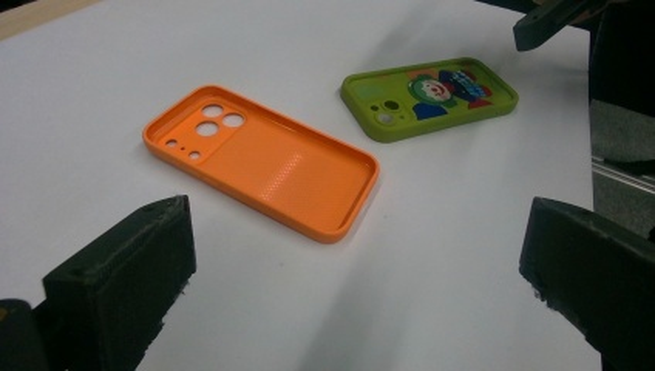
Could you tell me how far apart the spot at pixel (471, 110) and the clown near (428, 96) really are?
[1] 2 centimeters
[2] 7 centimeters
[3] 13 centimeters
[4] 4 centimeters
[4]
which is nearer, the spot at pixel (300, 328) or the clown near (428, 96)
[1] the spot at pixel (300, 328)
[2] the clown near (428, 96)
[1]
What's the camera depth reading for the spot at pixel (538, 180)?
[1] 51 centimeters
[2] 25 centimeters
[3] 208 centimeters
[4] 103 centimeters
[2]
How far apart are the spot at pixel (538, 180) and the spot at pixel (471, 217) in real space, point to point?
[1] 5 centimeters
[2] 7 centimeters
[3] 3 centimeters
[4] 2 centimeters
[2]
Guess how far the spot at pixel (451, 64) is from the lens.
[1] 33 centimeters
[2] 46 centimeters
[1]
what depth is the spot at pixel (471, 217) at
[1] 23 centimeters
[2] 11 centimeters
[1]
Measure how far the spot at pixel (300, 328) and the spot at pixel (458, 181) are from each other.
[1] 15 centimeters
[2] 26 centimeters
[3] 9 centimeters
[1]
